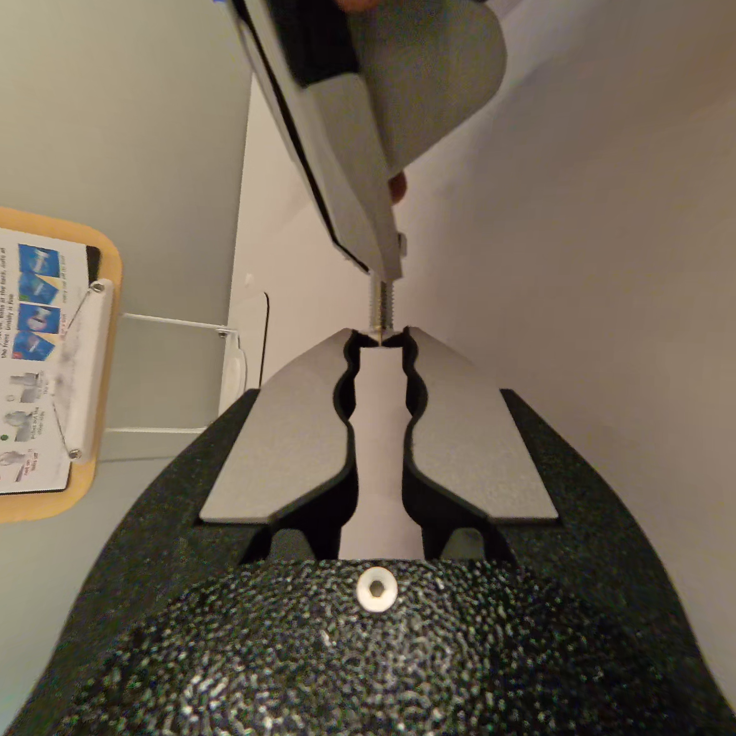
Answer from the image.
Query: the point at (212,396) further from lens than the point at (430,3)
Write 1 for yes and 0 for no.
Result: 1
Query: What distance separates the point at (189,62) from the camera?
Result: That's 54.7 cm.
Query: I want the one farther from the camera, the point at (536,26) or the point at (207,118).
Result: Probably the point at (207,118).
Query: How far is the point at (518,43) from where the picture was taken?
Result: I'd estimate 15.1 cm.
